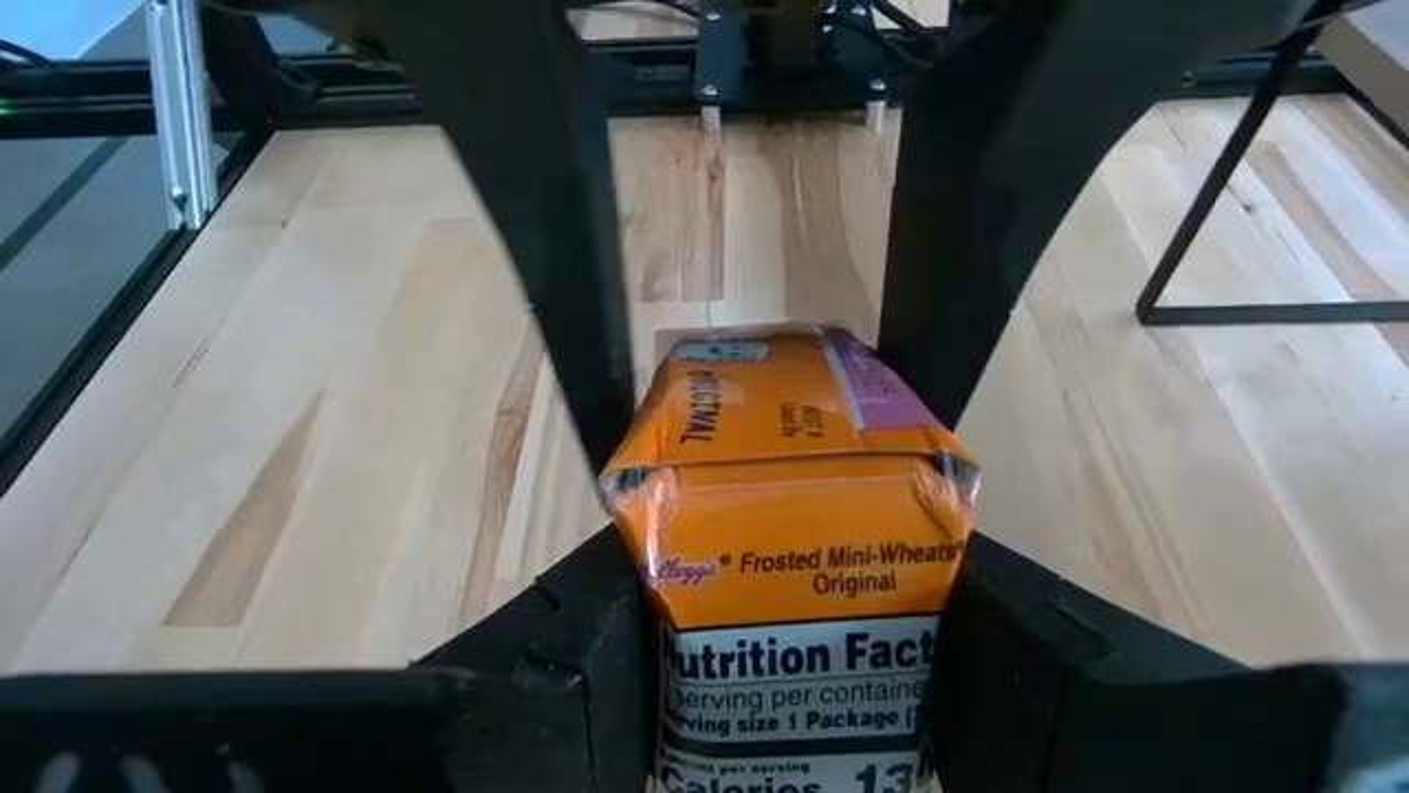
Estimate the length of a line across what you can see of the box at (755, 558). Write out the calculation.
Actual size ≈ 3.5 cm
Edges: (635, 558), (963, 558)
Size in pixels = 963 - 635 = 328 px
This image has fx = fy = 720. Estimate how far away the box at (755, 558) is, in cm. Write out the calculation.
Depth = focal length * actual size / size in pixels = 720 * 3.5 / 328 = 7.7 cm
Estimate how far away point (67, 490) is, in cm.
31.2
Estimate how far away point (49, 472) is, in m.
0.319
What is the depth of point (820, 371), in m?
0.099
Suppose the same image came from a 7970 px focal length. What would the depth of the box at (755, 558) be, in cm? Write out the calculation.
Depth = focal length * actual size / size in pixels = 7970 * 3.5 / 328 = 85.0 cm
